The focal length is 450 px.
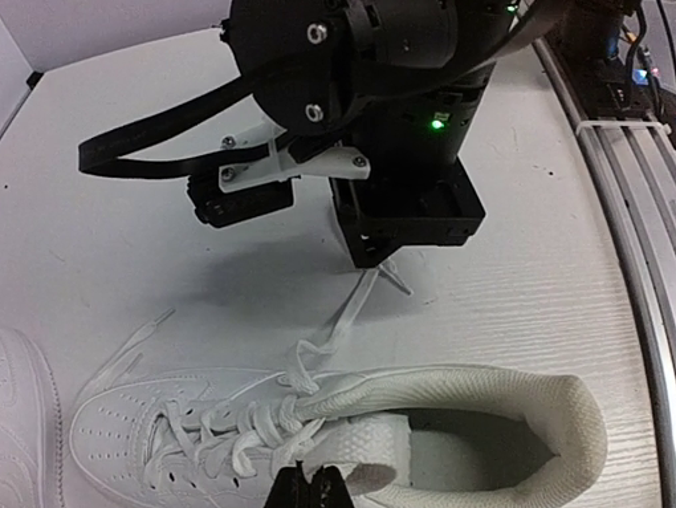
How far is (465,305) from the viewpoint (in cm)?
29.0

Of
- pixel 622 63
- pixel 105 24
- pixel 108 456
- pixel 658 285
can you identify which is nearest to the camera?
pixel 108 456

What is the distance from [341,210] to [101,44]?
0.609m

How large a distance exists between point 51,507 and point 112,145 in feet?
0.808

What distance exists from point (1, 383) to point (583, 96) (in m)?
0.525

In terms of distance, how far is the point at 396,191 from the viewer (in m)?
0.217

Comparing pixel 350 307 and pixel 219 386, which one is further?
pixel 350 307

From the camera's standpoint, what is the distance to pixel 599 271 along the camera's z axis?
288mm

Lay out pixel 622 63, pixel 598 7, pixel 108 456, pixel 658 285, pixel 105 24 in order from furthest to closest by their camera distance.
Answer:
pixel 105 24, pixel 622 63, pixel 598 7, pixel 658 285, pixel 108 456

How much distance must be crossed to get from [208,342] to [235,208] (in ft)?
0.395

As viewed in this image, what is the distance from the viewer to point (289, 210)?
1.162 ft

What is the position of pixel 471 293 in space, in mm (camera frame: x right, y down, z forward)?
(90, 27, 294)

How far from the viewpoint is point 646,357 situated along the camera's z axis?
249 mm

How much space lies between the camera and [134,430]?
0.668 feet

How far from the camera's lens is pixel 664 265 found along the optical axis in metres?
0.268

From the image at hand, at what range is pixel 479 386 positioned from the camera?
0.176 metres

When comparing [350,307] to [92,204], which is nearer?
[350,307]

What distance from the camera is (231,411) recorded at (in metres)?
0.193

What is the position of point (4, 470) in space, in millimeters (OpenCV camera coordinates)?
(-193, 128, 192)

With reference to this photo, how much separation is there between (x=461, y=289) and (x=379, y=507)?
17.9 cm

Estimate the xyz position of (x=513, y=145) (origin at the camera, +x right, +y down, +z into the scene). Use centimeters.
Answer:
(15.1, -9.2, 36.1)

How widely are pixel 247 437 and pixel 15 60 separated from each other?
76.1 centimetres
